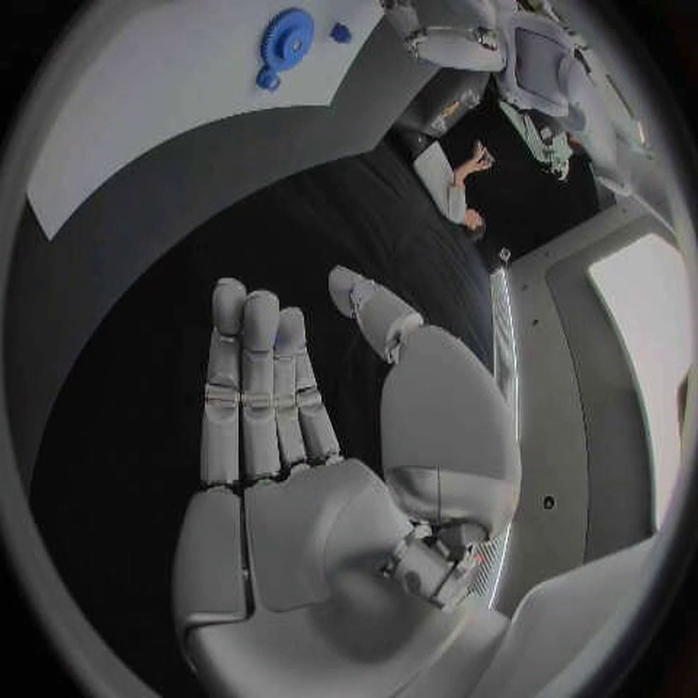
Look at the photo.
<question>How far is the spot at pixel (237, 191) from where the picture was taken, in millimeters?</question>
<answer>263 mm</answer>
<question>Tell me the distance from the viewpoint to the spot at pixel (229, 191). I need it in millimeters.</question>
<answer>243 mm</answer>
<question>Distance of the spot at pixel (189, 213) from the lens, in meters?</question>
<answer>0.201 m</answer>
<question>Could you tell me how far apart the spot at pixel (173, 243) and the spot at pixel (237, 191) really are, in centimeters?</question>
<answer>12.5 cm</answer>
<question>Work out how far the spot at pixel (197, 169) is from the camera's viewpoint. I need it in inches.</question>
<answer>6.2 in</answer>
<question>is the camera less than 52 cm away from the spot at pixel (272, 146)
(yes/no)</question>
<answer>Yes</answer>
